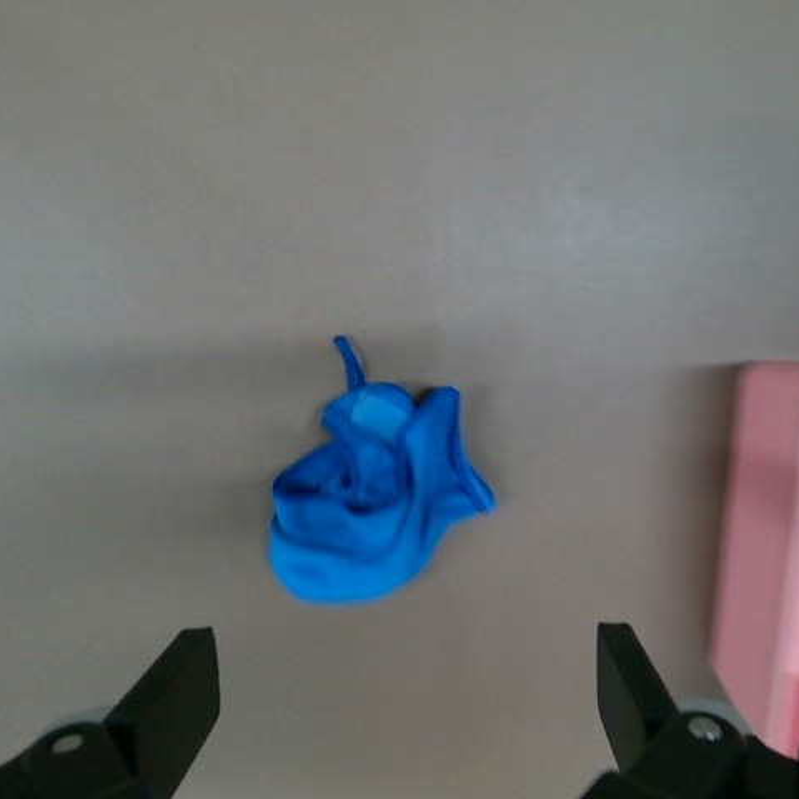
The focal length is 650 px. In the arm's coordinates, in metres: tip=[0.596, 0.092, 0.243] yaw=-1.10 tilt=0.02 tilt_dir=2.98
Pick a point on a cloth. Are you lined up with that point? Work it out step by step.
Cloth: pixel (355, 536)
Spot straight below the gripper: (433, 453)
Error right in the image ≈ -0.047 m
Error up in the image ≈ -0.049 m
Image right, in the arm's axes = (cos(yaw), sin(yaw)) = (cos(-1.10), sin(-1.10)) = (0.454, -0.891)
Image up, in the arm's axes = (-sin(yaw), cos(yaw)) = (0.891, 0.454)
Move = error right × image right + error up × image up = -0.047 × (0.454, -0.891) + (-0.049) × (0.891, 0.454) = (-0.065, 0.020) m
Target = tip + move = (0.596, 0.092) + (-0.065, 0.020) = (0.531, 0.112) m
Length of the move = √((-0.065)² + 0.020²) = 0.068 m
Lined up (within 0.02 m)? 0.068 ≥ 0.02, so no
